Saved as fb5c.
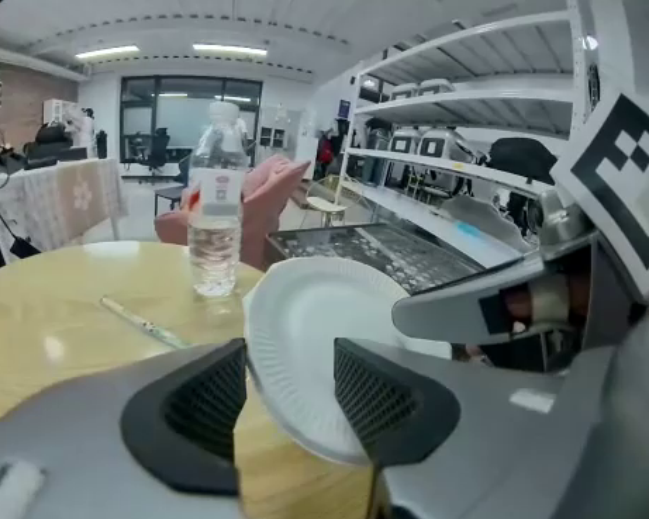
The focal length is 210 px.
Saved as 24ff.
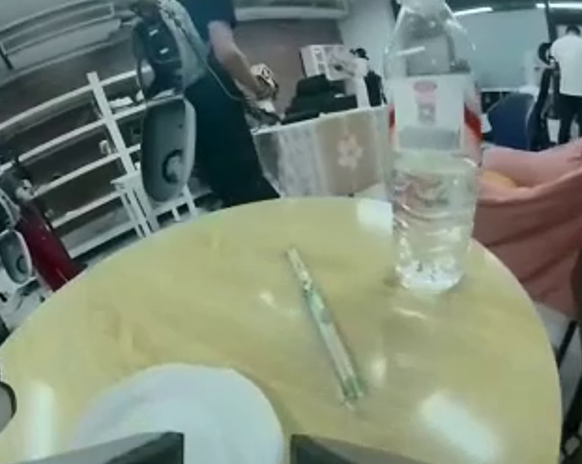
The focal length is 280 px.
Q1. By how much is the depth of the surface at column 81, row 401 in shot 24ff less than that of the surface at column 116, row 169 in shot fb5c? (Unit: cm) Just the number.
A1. 92.7

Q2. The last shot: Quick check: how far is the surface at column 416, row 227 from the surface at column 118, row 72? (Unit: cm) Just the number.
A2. 488.9

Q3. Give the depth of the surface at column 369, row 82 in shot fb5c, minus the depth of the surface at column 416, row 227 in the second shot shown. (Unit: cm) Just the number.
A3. 480.9

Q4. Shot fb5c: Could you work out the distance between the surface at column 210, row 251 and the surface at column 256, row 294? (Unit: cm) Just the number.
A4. 16.7

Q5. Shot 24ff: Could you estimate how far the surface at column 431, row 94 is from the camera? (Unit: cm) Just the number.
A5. 17.0

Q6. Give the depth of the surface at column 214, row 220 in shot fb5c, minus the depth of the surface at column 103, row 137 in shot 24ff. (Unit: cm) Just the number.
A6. -314.6

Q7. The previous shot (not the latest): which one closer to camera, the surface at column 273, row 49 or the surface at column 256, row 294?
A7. surface at column 256, row 294

